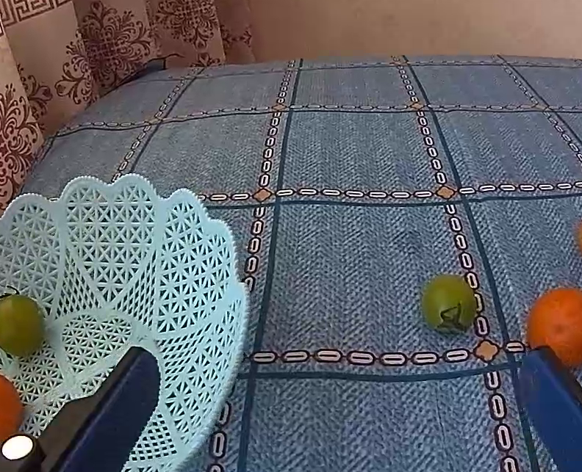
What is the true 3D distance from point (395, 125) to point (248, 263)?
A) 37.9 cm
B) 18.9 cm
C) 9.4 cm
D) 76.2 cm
B
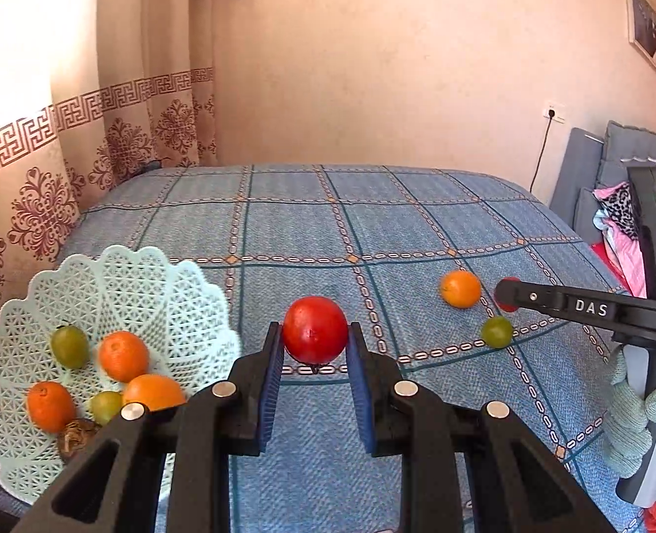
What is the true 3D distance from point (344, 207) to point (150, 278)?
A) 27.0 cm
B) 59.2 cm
A
